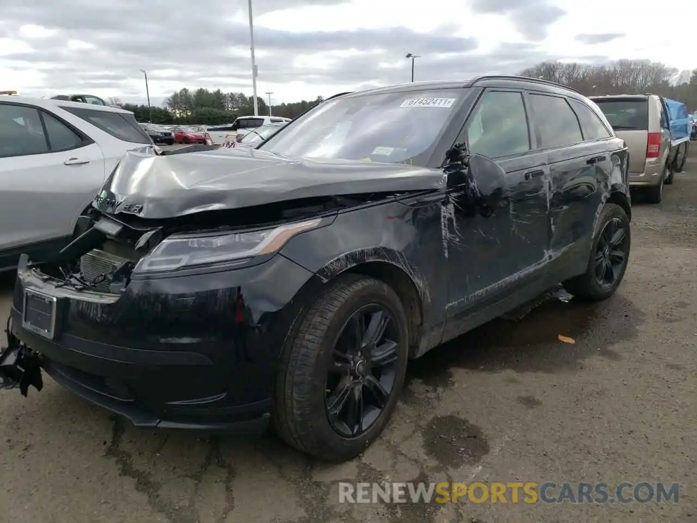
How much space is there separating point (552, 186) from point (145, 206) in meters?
2.49

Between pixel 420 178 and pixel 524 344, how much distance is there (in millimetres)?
1731

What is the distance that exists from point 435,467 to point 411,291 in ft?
2.61

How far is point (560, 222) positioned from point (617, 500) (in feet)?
6.27

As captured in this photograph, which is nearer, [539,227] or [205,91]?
[539,227]

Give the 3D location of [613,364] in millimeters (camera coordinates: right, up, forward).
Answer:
(1653, -644, 3443)

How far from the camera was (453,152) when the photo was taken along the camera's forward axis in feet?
9.46

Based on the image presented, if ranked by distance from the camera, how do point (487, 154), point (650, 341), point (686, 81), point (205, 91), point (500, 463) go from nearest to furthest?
point (500, 463)
point (487, 154)
point (650, 341)
point (686, 81)
point (205, 91)

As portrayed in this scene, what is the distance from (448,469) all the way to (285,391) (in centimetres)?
84

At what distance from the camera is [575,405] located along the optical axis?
9.69 ft

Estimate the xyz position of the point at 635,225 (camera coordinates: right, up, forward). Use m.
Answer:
(4.04, 0.51, 7.76)

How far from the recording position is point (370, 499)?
223 cm

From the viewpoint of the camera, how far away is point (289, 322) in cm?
209

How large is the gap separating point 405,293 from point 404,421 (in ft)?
2.21

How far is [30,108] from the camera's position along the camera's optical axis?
15.8 feet

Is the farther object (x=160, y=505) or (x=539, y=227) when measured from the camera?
(x=539, y=227)

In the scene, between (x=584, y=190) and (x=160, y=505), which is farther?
(x=584, y=190)

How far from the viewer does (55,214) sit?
4.71 meters

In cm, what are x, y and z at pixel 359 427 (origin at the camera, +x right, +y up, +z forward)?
(5, -74, 246)

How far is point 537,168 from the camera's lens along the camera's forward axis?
340cm

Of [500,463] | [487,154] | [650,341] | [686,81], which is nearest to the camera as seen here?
[500,463]

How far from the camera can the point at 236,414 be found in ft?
6.89

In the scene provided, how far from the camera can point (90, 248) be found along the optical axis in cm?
259
